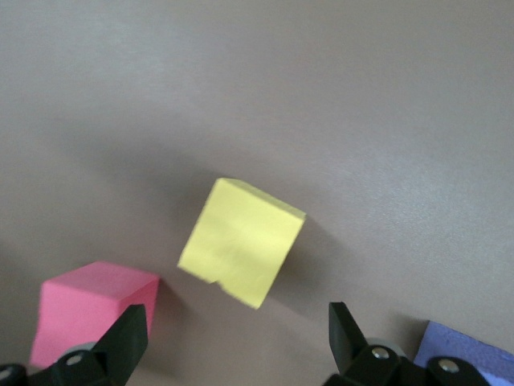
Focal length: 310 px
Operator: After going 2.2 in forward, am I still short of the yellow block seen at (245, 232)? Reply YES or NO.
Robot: NO.
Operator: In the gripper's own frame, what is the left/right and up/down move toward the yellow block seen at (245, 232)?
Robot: Right by 0.1 in, then up by 1.3 in.
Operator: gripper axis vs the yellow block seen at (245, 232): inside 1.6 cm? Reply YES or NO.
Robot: NO.
